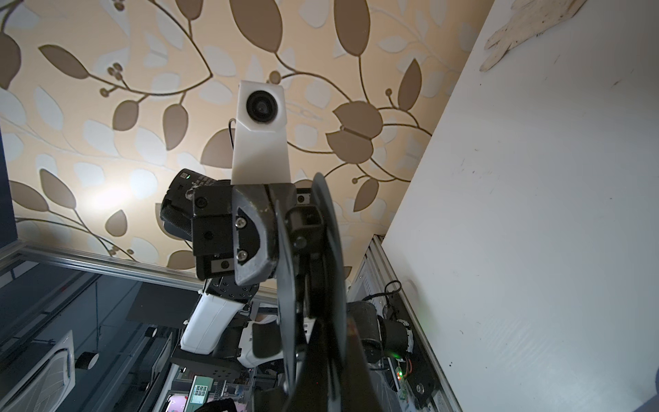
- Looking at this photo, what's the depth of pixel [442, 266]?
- 44.3 cm
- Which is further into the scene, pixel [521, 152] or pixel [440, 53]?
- Pixel [440, 53]
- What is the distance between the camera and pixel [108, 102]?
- 54.1 cm
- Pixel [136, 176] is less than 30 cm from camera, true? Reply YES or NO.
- NO
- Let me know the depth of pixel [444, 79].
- 59.1 cm
